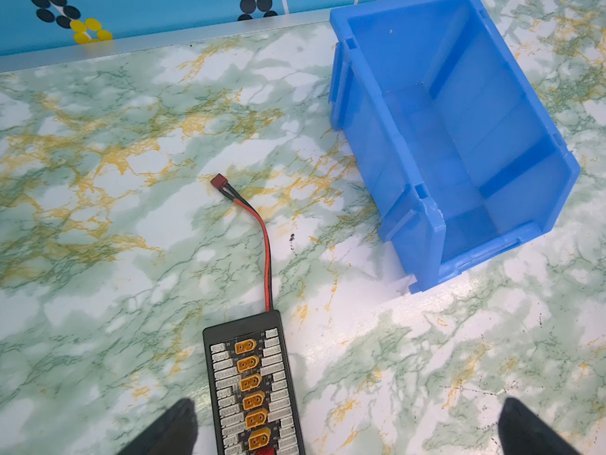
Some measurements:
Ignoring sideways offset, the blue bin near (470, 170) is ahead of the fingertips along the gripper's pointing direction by 0.309 metres.
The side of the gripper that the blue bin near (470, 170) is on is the right.
